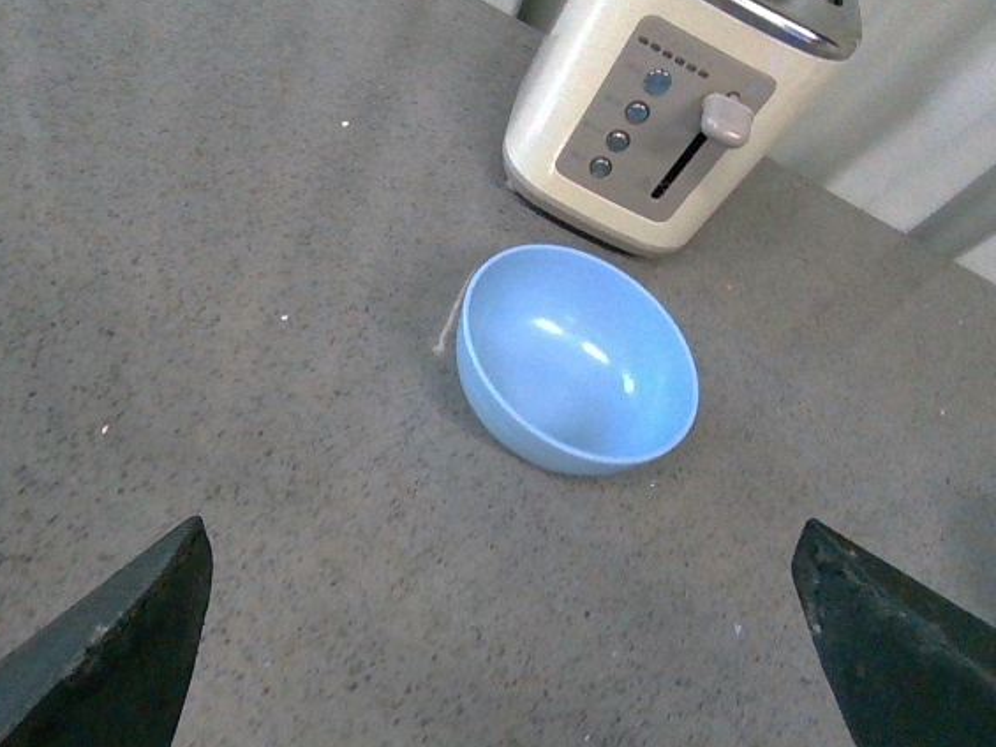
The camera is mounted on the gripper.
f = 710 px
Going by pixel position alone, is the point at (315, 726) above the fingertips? No.
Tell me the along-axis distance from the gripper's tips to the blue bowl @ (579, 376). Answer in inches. 11.1 in along the approach axis.
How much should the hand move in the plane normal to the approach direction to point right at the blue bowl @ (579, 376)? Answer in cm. The sideways and vertical offset from the gripper's axis to the blue bowl @ (579, 376) is 7.7 cm to the right and 12.4 cm down.
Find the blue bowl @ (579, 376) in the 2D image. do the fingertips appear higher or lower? In the 2D image, the fingertips appear lower than the blue bowl @ (579, 376).
